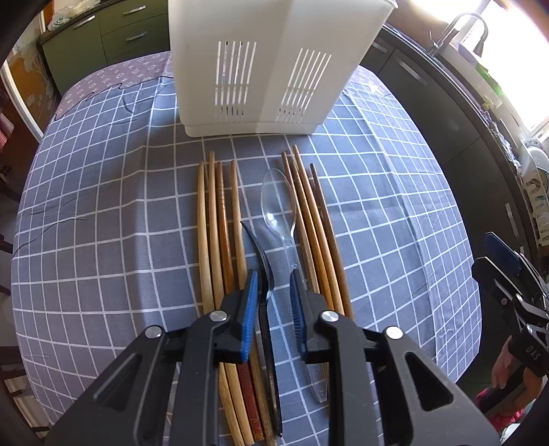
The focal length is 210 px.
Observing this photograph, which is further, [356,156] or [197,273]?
[356,156]

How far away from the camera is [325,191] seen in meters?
0.181

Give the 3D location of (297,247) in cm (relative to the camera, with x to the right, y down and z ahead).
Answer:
(1.9, 1.7, 15.8)

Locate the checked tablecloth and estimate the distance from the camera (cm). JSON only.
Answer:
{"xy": [103, 206], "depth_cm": 13.4}

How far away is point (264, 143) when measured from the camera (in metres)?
0.186

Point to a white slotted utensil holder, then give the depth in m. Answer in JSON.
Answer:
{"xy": [268, 69], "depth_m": 0.117}

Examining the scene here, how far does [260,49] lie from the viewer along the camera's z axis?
0.099 metres

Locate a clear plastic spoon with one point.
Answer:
[276,199]

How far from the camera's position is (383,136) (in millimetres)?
237

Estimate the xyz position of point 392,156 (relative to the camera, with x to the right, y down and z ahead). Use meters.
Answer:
(0.150, -0.086, 0.226)

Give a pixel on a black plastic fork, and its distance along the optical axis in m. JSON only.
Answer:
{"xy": [259, 254], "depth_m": 0.150}

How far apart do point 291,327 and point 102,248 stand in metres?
0.156

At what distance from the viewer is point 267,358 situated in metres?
0.124

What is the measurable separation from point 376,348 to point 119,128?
0.268 m

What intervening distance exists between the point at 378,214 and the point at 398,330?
0.145 metres

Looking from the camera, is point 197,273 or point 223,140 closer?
point 197,273

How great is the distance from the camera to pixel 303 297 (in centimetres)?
9.1

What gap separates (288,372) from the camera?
125 millimetres

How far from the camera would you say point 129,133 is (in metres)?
0.161

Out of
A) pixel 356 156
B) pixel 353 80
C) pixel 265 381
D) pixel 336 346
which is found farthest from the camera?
pixel 353 80

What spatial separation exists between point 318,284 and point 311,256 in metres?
0.022
